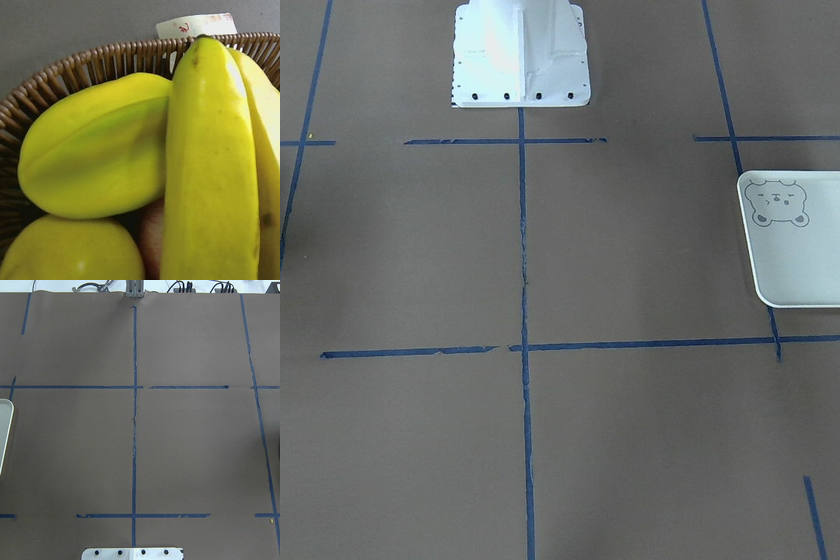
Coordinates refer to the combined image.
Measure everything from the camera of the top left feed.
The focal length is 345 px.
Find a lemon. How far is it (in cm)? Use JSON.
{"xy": [61, 262], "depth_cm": 14.7}
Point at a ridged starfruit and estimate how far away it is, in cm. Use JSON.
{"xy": [92, 171], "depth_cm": 15.8}
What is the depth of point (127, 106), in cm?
16.2
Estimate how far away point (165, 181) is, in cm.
17.1
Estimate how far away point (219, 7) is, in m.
0.277
